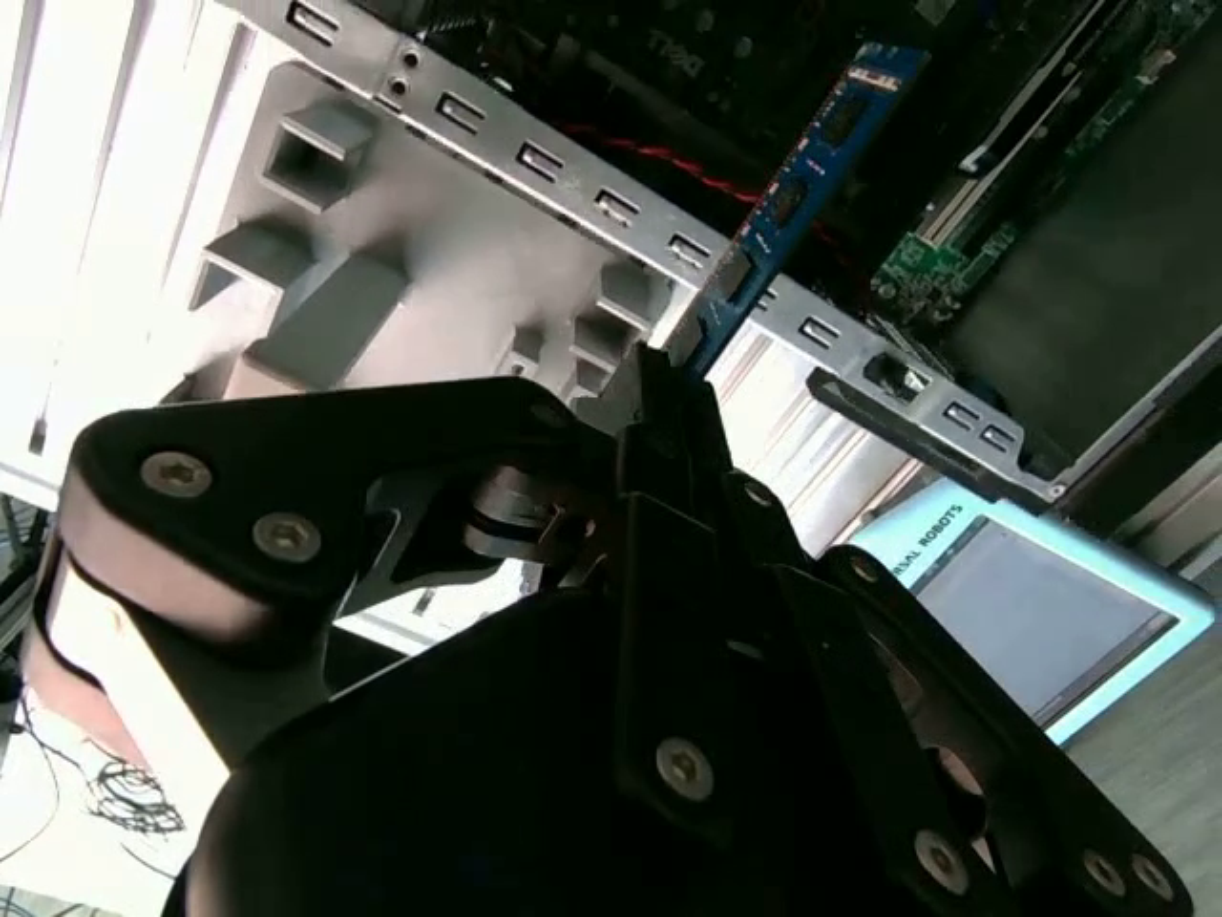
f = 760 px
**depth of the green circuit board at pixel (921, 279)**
About 362 mm.

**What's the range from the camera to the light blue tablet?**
The light blue tablet sits about 462 mm away.

